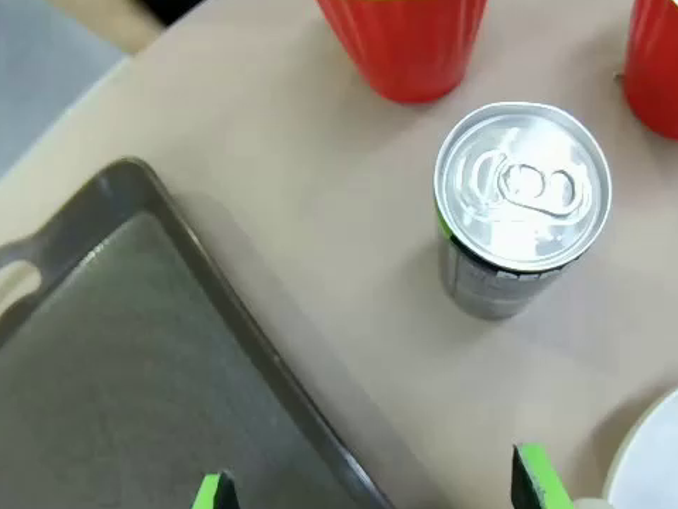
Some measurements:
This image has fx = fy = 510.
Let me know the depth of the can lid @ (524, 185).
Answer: 146 millimetres
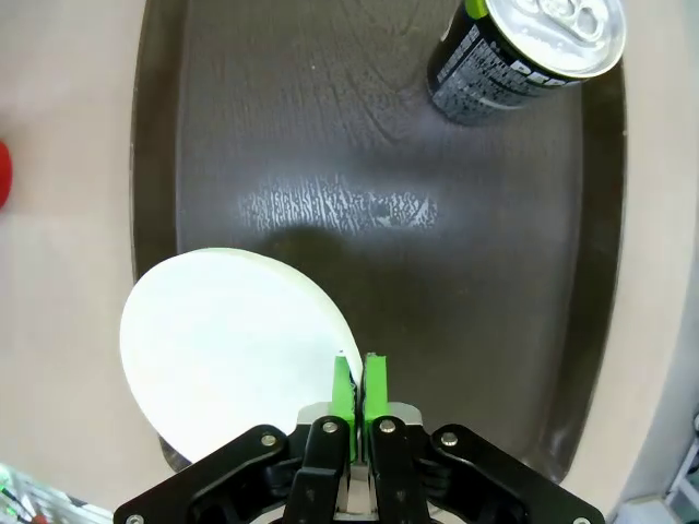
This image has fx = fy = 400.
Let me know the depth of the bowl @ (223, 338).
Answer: 159 millimetres
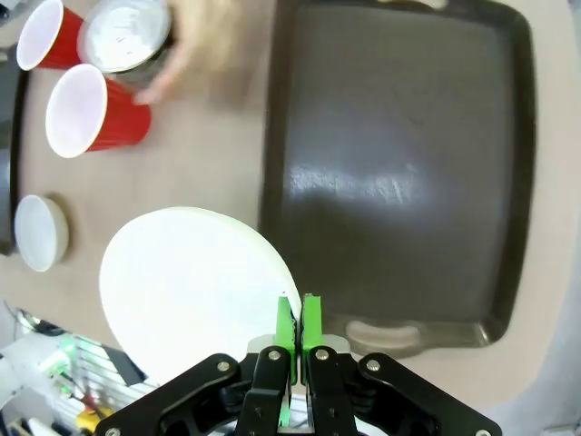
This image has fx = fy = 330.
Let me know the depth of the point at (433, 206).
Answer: 307 millimetres
